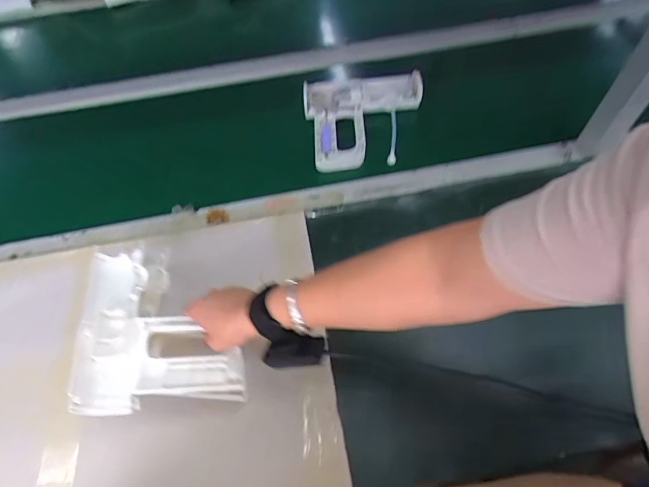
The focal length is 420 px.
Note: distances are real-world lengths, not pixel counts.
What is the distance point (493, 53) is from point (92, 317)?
35.72 inches

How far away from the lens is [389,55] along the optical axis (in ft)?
2.877

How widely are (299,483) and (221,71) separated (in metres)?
0.752

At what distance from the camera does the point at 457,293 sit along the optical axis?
357 millimetres

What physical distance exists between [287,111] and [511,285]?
25.75 inches

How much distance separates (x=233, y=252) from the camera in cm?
63.3

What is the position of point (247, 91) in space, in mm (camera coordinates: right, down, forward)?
(-161, -317, 880)

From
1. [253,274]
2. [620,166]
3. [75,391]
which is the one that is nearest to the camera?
[620,166]

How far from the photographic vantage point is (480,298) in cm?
35.4

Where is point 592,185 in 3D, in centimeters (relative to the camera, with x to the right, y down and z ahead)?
(16.1, -3.5, 25.3)

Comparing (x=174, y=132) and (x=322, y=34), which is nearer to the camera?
(x=174, y=132)

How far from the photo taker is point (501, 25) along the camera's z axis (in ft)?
3.182

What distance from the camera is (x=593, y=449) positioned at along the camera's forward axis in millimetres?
484

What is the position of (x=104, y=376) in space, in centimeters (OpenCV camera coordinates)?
(-25.2, 15.3, 48.3)

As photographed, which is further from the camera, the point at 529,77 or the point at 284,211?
the point at 529,77

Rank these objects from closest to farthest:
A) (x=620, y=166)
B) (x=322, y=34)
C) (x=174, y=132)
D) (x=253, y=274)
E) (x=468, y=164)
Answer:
(x=620, y=166) → (x=253, y=274) → (x=468, y=164) → (x=174, y=132) → (x=322, y=34)

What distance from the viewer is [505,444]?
1.673 feet

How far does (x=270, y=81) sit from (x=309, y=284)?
1.979 ft

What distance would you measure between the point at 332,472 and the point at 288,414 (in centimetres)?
8.5

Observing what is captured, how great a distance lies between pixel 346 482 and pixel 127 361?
294 mm

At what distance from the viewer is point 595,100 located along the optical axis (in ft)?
3.444

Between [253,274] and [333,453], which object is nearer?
[333,453]

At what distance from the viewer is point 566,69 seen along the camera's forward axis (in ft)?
3.229
